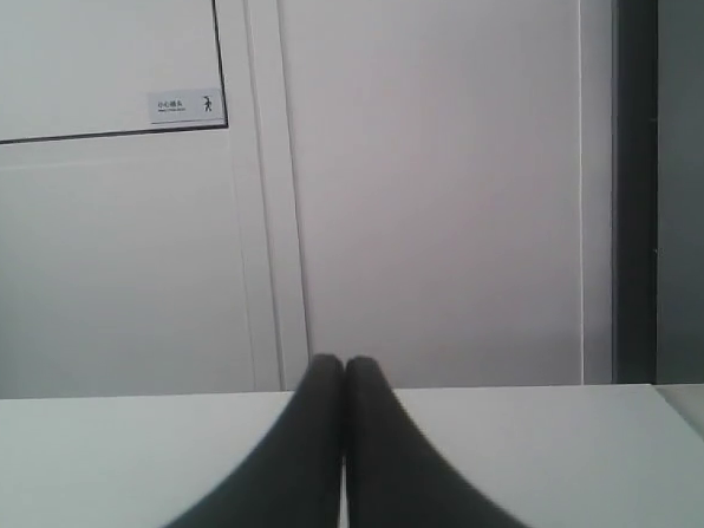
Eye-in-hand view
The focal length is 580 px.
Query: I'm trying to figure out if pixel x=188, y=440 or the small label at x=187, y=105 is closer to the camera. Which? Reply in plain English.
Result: The nearer one is pixel x=188, y=440.
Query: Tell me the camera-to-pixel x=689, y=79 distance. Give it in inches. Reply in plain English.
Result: Estimated at 31.2 inches.
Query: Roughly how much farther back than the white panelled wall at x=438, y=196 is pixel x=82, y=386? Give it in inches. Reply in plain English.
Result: I'd say 5.8 inches.
